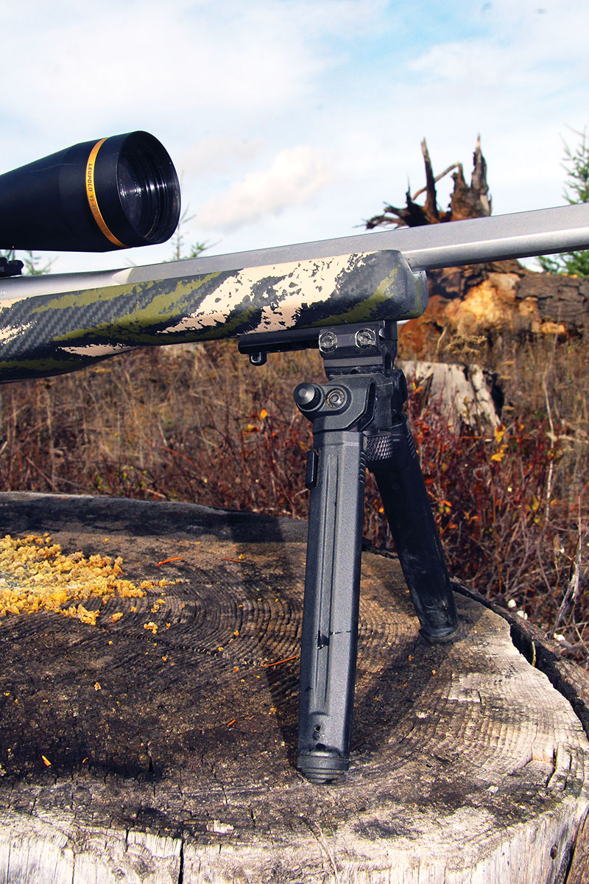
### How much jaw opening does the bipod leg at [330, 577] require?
~22 millimetres

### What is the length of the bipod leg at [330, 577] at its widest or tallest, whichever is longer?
~160 millimetres

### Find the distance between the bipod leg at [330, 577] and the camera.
~401 millimetres

